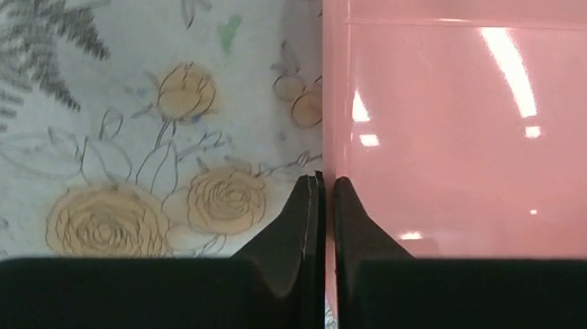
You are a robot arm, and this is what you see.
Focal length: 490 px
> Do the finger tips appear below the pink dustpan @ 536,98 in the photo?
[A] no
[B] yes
B
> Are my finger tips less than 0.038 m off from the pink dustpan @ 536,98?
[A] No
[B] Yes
A
